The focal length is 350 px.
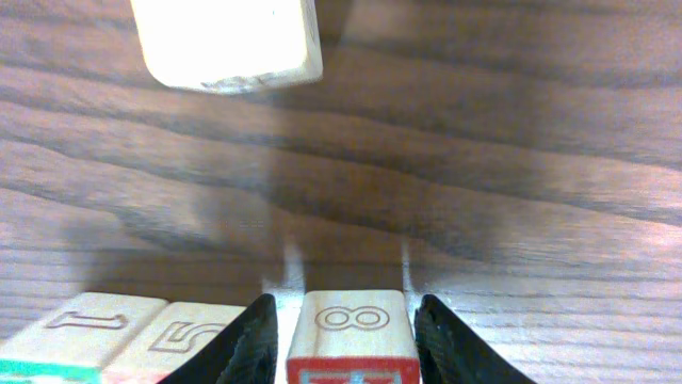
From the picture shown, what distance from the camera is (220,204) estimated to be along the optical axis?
10.1 cm

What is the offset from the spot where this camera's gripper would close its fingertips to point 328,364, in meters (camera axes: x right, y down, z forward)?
(-0.002, 0.003, -0.022)

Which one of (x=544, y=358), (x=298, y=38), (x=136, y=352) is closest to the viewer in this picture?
(x=298, y=38)

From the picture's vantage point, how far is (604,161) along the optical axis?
9.3 cm

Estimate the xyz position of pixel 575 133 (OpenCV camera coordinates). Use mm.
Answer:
(62, -16, 92)

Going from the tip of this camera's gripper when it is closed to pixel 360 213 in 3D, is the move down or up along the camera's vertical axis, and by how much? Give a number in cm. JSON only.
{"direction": "up", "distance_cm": 2.8}

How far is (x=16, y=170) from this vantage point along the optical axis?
10.1 centimetres

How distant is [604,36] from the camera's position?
0.09 m

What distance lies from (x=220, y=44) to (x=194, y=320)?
0.07 meters

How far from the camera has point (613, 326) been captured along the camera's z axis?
10.4 centimetres

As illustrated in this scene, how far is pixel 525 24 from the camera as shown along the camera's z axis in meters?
0.09

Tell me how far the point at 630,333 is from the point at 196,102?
5.69 inches

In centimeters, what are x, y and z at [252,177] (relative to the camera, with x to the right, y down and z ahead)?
(-2.6, -0.4, 9.9)

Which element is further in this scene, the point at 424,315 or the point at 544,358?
the point at 544,358

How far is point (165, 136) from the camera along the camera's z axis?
9.7 cm

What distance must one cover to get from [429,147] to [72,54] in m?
0.10

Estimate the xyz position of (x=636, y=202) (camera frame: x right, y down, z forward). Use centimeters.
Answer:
(8.2, 0.3, 9.5)

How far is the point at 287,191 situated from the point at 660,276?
0.11 m

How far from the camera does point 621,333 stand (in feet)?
0.34

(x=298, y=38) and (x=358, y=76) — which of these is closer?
(x=298, y=38)

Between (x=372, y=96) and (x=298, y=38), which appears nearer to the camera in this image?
(x=298, y=38)

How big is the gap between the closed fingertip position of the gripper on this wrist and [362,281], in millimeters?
13

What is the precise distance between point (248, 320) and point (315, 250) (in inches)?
1.19

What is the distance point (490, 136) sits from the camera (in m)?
0.09

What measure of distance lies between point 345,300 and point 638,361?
0.307 feet

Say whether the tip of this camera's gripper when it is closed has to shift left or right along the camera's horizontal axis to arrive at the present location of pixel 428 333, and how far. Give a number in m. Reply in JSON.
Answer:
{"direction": "right", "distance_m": 0.019}

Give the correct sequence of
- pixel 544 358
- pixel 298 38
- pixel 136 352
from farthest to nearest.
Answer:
pixel 544 358
pixel 136 352
pixel 298 38
